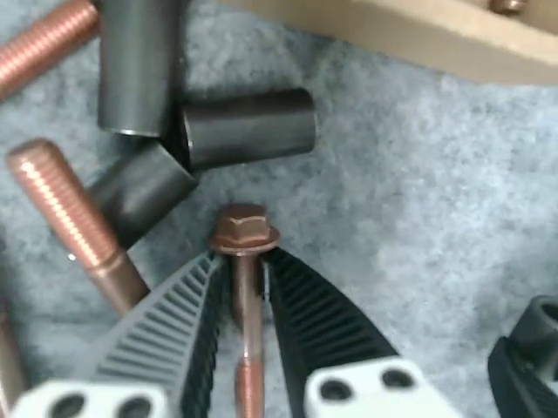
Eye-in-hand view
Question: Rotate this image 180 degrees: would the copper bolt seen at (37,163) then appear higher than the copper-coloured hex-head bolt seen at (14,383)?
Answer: No

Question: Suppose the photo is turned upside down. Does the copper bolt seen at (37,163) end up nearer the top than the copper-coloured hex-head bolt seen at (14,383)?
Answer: No

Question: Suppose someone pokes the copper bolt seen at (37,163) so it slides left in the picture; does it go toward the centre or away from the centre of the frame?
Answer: Away from the centre

